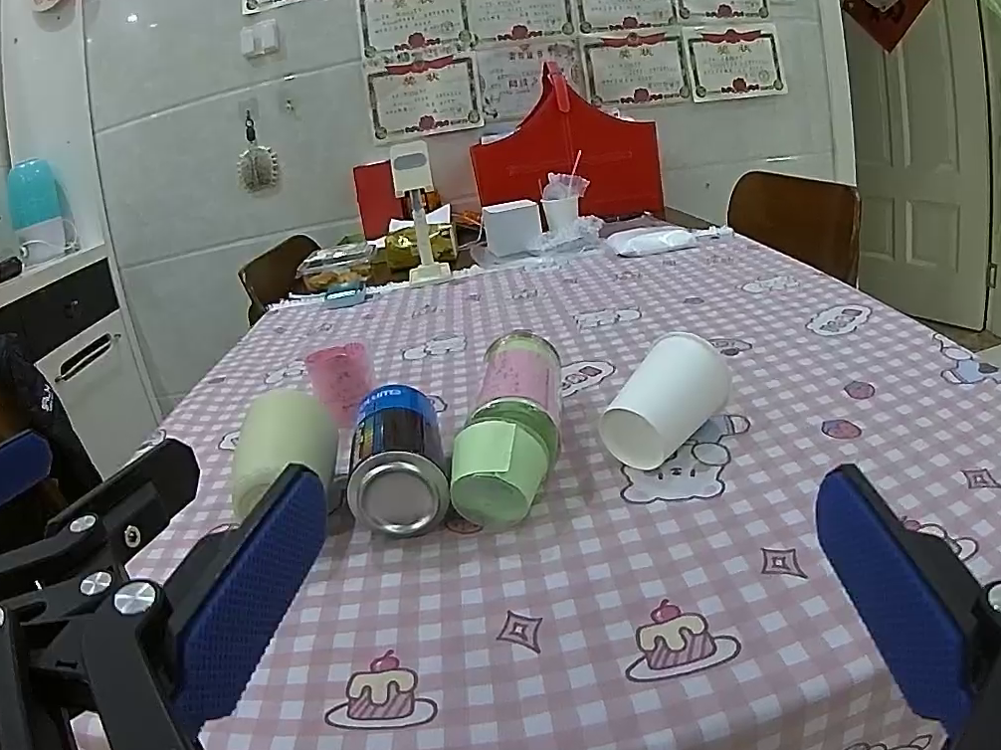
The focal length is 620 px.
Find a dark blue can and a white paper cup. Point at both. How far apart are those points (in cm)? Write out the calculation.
Dark blue can: at (398, 491), depth ~ 34.9 cm
White paper cup: at (680, 384), depth ~ 41.3 cm
Offset across the image ~ 18.8 cm
Depth offset = 41.3 - 34.9 = 6.4 cm
Distance = sqrt(offset across the image**2 + depth offset**2) = sqrt(18.8**2 + 6.4**2) = 19.9 cm
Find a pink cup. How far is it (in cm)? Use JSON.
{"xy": [342, 374], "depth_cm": 51.0}
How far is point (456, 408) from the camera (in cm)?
54.3
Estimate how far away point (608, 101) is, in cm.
150.6
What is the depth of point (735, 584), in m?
0.291
